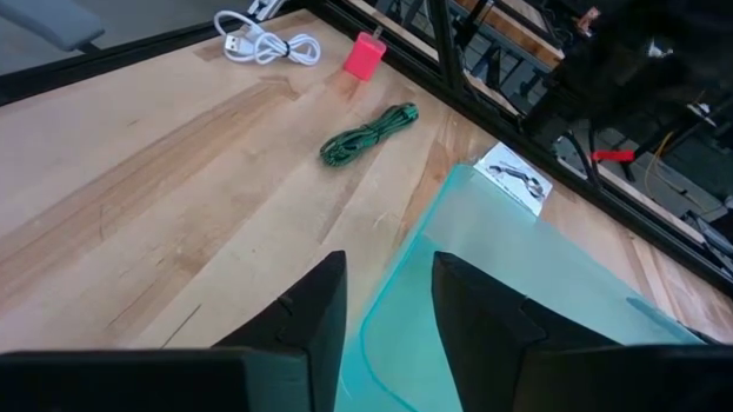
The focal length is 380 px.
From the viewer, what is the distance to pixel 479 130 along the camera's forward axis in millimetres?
517

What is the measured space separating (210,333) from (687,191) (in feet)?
17.000

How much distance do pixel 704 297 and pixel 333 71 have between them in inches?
21.91

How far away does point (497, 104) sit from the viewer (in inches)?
21.77

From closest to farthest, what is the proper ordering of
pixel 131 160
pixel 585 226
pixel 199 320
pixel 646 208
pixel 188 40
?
pixel 199 320 < pixel 131 160 < pixel 188 40 < pixel 585 226 < pixel 646 208

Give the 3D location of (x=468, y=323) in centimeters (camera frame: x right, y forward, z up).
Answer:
(2.2, 8.2, -2.5)

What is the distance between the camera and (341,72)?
43.2 cm

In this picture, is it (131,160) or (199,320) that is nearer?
(199,320)

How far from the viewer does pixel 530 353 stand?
0.196 feet

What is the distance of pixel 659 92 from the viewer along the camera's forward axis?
0.307 metres

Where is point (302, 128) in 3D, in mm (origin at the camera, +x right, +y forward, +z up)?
(-54, 324, 65)

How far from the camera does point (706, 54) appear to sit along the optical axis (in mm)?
271

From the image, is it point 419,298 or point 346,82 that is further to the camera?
point 346,82

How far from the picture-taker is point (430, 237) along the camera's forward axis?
30.5 cm

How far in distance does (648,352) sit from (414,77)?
512mm

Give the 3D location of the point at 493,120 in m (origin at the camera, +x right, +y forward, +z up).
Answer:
(0.170, 0.515, 0.114)

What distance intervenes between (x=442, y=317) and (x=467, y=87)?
484 millimetres

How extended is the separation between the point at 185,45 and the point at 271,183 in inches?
6.34

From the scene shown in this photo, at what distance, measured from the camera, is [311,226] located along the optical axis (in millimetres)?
256

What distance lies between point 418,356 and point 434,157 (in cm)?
22.8

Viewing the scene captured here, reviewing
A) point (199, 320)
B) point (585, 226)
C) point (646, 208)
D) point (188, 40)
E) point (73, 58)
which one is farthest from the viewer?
point (646, 208)

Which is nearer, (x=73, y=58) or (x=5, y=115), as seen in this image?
(x=5, y=115)

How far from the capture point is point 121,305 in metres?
0.170
